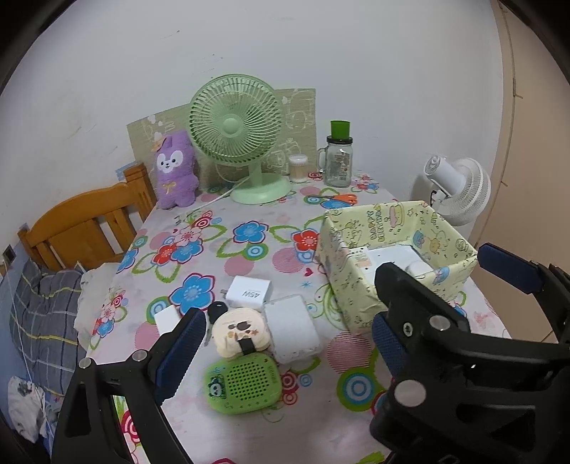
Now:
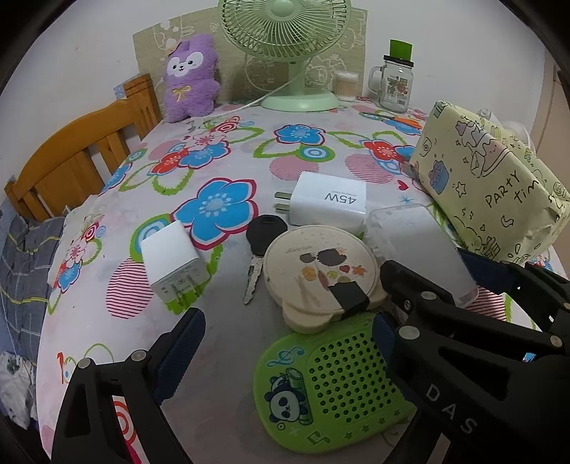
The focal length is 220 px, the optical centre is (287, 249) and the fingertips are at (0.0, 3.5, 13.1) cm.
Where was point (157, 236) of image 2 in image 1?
[162, 312]
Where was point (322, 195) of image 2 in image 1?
[241, 293]
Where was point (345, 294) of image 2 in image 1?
[244, 344]
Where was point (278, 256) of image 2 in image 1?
[218, 326]
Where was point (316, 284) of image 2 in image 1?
[232, 339]
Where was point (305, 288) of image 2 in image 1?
[227, 341]
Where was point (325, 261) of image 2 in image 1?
[240, 328]
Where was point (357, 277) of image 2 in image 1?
[252, 335]
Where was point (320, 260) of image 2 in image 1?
[237, 327]
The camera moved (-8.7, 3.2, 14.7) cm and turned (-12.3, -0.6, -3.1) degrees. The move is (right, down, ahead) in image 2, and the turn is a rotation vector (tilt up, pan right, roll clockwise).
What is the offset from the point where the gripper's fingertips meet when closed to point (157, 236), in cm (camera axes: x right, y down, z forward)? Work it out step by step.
Same point in image 1: (162, 312)
Lens distortion: too large to triangulate
Depth by eye ≈ 14.1 cm
Right of the camera ≈ -9.6 cm
Down from the camera ≈ -1.0 cm
Offset = (right, down, depth) - fingertips = (-9.6, -1.0, 14.1) - (0.0, 3.5, 13.1) = (-9.6, -4.5, 1.0) cm
If I closed now, would that point be between the fingertips? no
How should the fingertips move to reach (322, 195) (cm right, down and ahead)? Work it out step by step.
Same point in image 1: (241, 293)
Lens distortion: small
With the camera's turn undone = (241, 293) rotated by (12.3, 0.6, 3.1) degrees = (243, 243)
Disparity in x = 243 - 322 = -79 px
Pixels from centre = 243 - 287 = -44 px
Depth = (focal length * move right - pixels from centre * move ahead) / disparity = (220 * (-8.7) - (-44) * 14.7) / (-79) = (-1914 - (-646.8)) / (-79) = -1267.2 / (-79) = 16.0 cm
Right of the camera = (x - centre x) * depth / focal length = (322 - 287) * 16.0 / 220 = 2.5 cm
Down from the camera = (y - centre y) * depth / focal length = (195 - 249) * 16.0 / 220 = -3.9 cm
Offset = (right, down, depth) - fingertips = (2.5, -3.9, 16.0) - (0.0, 3.5, 13.1) = (2.5, -7.4, 2.9) cm
If I closed now, would that point be between the fingertips? no
